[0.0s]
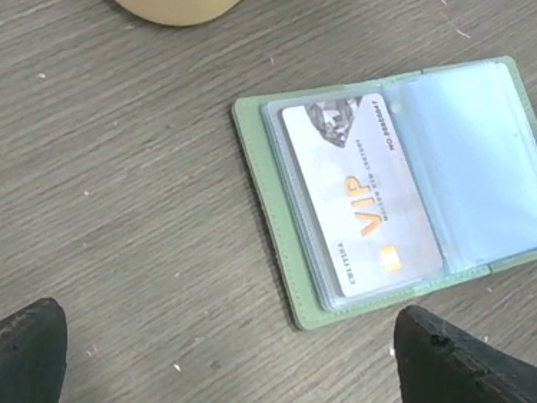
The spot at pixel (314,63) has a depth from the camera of 29.9 centimetres.
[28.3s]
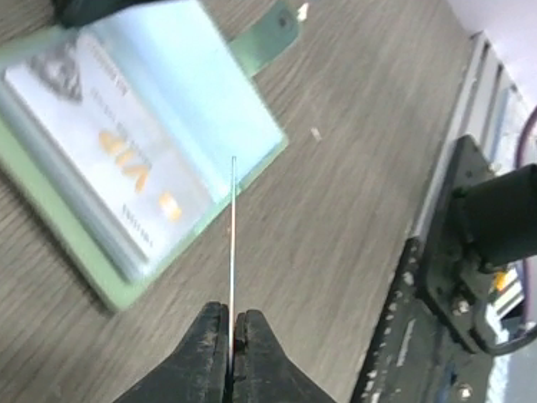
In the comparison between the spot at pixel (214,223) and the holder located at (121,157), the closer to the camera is the holder located at (121,157).
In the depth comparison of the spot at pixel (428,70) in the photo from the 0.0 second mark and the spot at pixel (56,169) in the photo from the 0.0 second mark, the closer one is the spot at pixel (56,169) in the photo from the 0.0 second mark.
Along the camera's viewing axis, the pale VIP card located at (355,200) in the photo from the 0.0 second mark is 27.2 centimetres out.
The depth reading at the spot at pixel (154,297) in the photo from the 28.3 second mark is 24.4 centimetres.
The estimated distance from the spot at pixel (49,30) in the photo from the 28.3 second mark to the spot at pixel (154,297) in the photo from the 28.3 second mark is 11.5 centimetres.
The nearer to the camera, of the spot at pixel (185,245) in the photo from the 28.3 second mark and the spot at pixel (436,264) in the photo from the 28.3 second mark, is the spot at pixel (185,245) in the photo from the 28.3 second mark.
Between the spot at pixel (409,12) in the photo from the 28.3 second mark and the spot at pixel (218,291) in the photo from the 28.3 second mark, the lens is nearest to the spot at pixel (218,291) in the photo from the 28.3 second mark.
